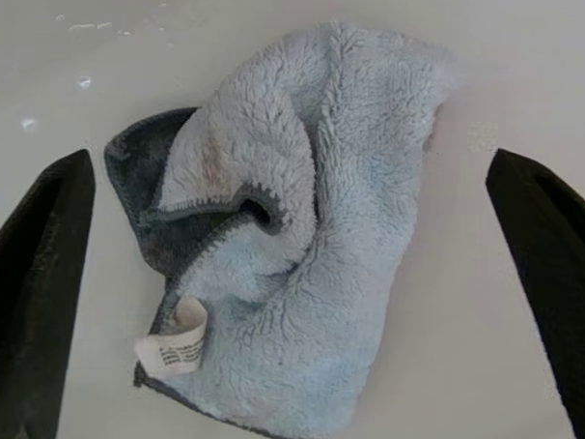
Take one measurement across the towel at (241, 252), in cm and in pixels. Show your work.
Physical size ~ 14.8 cm
Edge pixels: (199, 411), (302, 30)
Apparent size = sqrt((302 - 199)**2 + (411 - 30)**2) = 395 px
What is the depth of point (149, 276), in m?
0.276
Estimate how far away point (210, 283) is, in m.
0.221
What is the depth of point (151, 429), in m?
0.276
